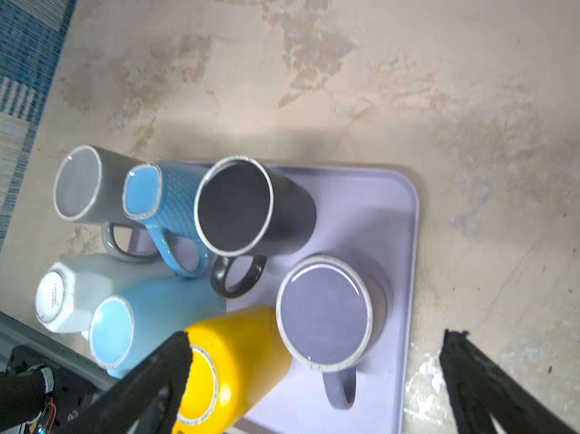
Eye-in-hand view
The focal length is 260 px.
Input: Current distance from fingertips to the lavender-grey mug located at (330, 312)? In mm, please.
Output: 98 millimetres
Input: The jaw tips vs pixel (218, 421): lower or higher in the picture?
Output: higher
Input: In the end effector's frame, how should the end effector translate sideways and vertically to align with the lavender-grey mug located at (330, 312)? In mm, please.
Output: 11 millimetres right and 64 millimetres down
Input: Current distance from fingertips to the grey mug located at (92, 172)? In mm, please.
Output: 294 millimetres
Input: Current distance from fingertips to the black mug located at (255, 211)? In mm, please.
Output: 134 millimetres
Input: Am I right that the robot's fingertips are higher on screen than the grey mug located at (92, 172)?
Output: no
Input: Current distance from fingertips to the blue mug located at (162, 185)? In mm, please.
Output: 212 millimetres
